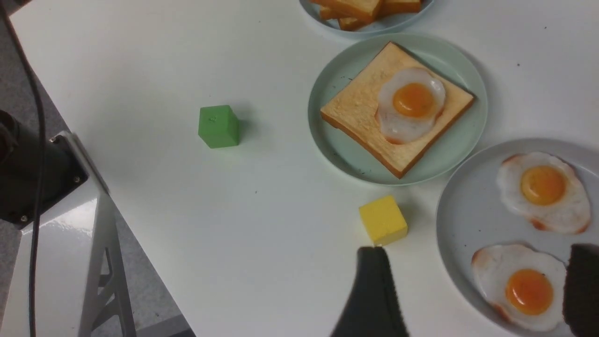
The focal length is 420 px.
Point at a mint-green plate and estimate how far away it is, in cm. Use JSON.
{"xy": [433, 52], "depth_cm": 48.3}
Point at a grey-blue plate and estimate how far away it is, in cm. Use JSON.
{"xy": [477, 225], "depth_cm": 40.6}
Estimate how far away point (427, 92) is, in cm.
44.3
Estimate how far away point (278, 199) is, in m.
0.461
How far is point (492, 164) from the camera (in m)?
0.422
